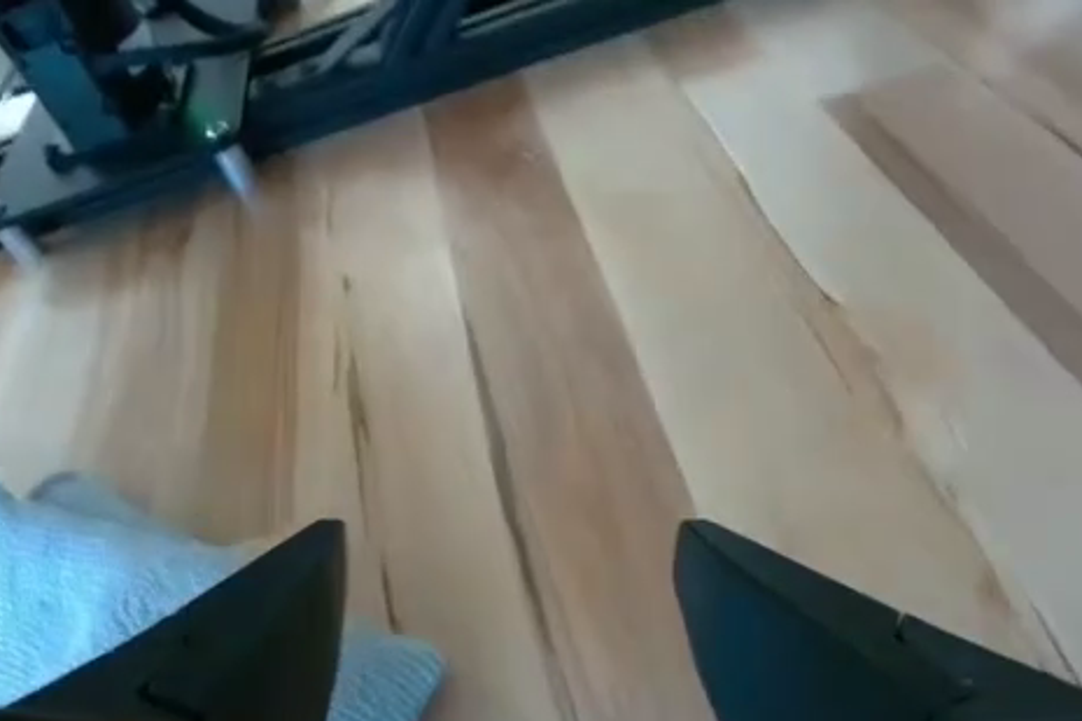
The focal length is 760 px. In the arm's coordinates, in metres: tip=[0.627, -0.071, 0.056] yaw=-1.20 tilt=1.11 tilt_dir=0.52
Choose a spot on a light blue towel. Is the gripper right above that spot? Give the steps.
Light blue towel: at (47, 572)
Where the gripper would land: (592, 715)
Offset right in the picture ≈ -0.120 m
Offset up in the picture ≈ 0.034 m
Picture right, in the arm's axes = (cos(yaw), sin(yaw)) = (cos(-1.20), sin(-1.20)) = (0.362, -0.932)
Picture up, in the arm's axes = (-sin(yaw), cos(yaw)) = (0.932, 0.362)
Move = offset right · picture right + offset up · picture up = -0.120 · (0.362, -0.932) + 0.034 · (0.932, 0.362) = (-0.012, 0.124) m
New position = tip + move = (0.627, -0.071) + (-0.012, 0.124) = (0.615, 0.053) m
Length of the move = √((-0.012)² + 0.124²) = 0.125 m
Lined up (within 0.02 m)? 0.125 ≥ 0.02, so no
